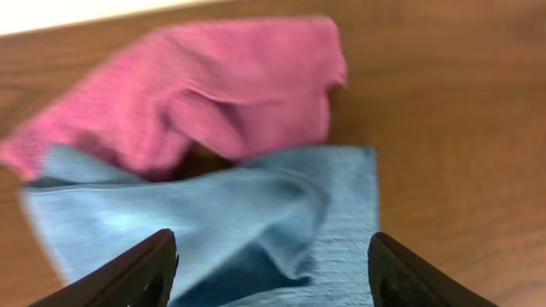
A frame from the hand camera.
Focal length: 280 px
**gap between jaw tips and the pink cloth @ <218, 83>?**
approx. 146 mm

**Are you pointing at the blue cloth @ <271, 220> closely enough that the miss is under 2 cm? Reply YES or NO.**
NO

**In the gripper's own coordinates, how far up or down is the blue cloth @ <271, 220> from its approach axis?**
48 mm down

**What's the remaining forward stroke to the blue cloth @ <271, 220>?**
approx. 78 mm

